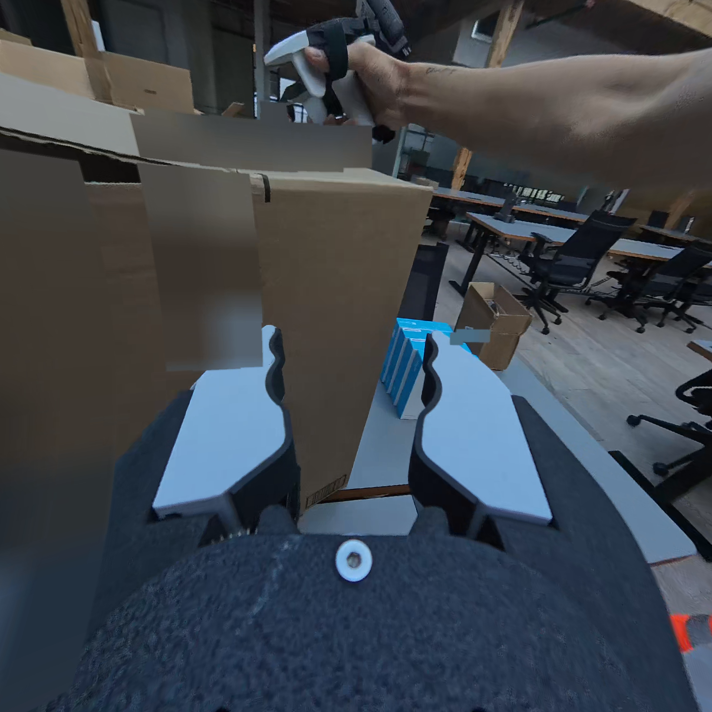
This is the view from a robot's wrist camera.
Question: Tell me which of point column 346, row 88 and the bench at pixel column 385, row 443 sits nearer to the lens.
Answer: Point column 346, row 88

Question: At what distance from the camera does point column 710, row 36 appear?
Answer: Around 417.1 centimetres

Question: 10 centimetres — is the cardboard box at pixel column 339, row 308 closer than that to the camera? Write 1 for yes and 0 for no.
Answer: 0

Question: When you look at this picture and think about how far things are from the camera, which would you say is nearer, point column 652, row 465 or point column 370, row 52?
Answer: Point column 370, row 52

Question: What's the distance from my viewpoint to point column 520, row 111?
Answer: Around 33.2 centimetres

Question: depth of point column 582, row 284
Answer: Around 279.9 centimetres

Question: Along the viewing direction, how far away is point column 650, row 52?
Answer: Around 475.4 centimetres

